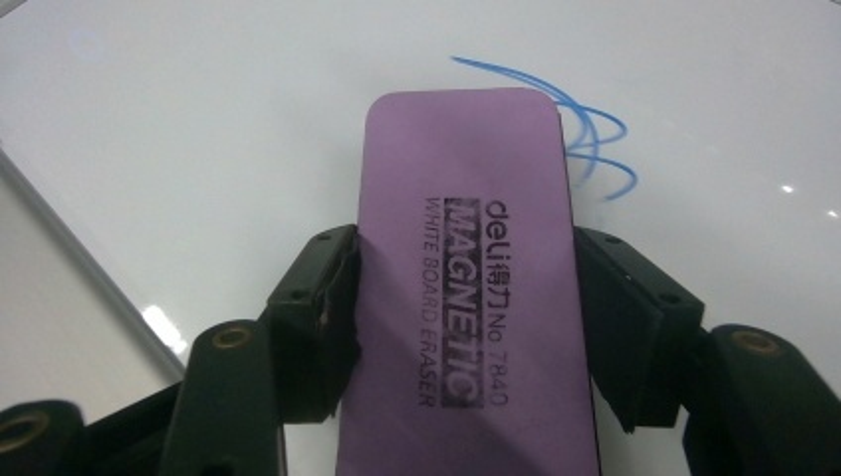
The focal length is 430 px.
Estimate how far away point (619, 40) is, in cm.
15.2
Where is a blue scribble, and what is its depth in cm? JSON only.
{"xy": [586, 145], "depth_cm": 13.8}
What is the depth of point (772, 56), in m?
0.145
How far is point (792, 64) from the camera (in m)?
0.143
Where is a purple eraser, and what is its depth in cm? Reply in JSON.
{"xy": [469, 401], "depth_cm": 7.8}
